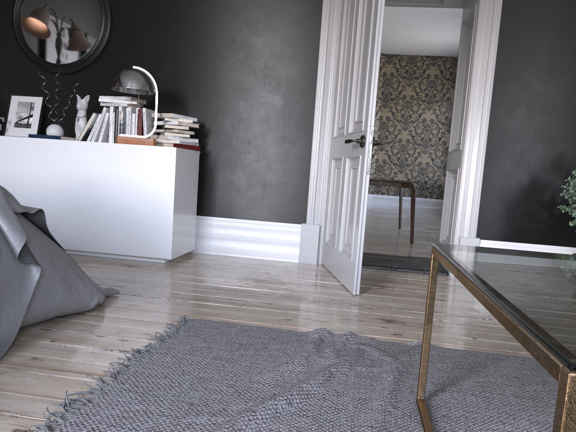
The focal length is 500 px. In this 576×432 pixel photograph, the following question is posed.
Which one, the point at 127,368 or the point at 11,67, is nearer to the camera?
the point at 127,368

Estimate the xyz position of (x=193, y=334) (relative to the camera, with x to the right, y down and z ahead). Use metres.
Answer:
(-0.43, 0.49, 2.25)

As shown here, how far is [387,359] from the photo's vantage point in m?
2.09

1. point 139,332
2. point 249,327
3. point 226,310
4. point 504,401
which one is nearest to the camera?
point 504,401

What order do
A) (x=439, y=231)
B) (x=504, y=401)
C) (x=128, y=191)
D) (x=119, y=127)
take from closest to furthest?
(x=504, y=401)
(x=128, y=191)
(x=119, y=127)
(x=439, y=231)

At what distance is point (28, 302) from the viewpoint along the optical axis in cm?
207

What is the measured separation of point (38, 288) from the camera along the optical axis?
7.16 ft

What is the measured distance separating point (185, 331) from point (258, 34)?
9.22 ft

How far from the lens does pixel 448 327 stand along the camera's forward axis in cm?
268

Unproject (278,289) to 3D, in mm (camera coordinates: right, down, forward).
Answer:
(-60, 413, 3250)

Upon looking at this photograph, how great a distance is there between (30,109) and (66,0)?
99 cm

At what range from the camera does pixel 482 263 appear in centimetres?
129

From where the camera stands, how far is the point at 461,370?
2048 millimetres

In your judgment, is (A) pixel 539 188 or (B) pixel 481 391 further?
(A) pixel 539 188

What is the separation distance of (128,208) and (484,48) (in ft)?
9.94

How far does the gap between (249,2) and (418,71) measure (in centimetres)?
945

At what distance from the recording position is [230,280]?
134 inches

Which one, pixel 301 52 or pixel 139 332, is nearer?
pixel 139 332

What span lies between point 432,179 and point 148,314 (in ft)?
37.2

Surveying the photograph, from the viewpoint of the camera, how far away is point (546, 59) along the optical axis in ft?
12.7

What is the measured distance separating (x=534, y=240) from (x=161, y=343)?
318 cm

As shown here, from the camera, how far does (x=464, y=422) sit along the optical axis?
1604mm

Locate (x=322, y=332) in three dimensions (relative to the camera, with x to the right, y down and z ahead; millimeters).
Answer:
(159, 496, 2329)
